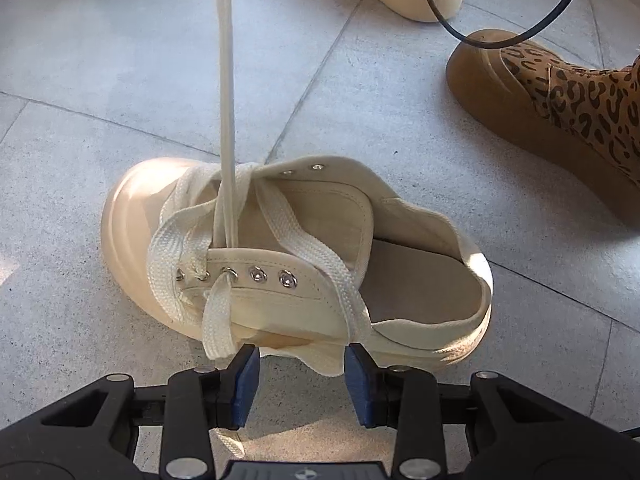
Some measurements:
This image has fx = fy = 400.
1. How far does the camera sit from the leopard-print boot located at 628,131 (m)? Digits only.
0.210
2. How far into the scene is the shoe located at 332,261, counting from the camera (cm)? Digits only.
17.9
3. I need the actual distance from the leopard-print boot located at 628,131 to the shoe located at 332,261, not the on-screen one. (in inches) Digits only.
9.8
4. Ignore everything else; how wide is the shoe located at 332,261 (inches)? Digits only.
3.9
